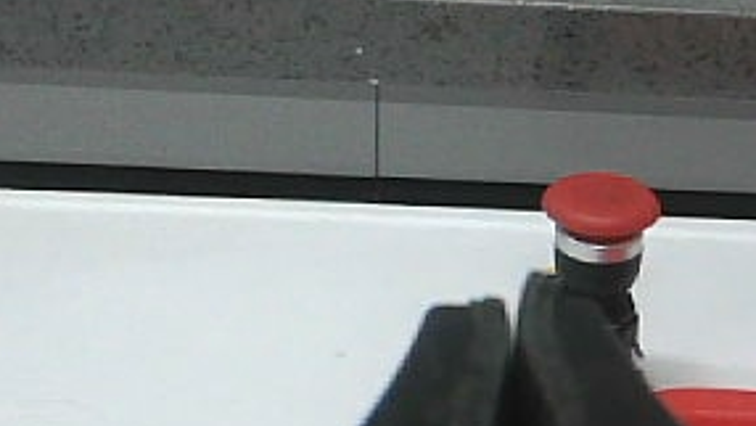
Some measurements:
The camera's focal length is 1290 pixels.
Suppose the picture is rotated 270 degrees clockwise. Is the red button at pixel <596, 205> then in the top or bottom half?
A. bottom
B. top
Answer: B
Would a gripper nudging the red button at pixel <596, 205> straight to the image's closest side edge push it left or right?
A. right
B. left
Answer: A
